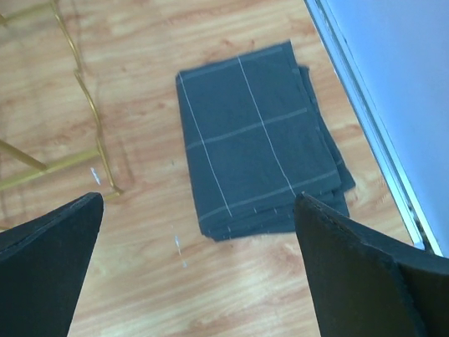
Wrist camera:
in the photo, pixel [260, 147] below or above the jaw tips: above
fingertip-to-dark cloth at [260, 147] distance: 295 millimetres
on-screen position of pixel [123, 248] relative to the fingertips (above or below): below
